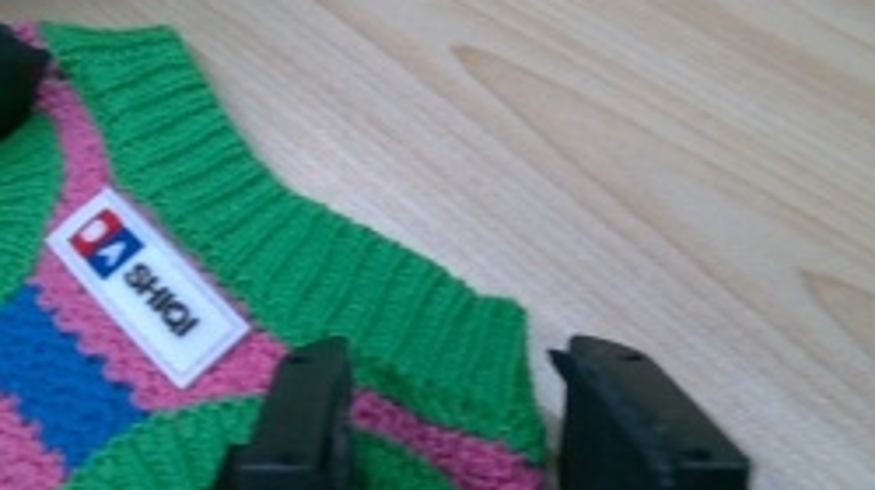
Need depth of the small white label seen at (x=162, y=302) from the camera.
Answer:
It's roughly 106 mm from the lens.
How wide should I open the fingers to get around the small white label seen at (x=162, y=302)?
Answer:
Best guess: 13 mm.
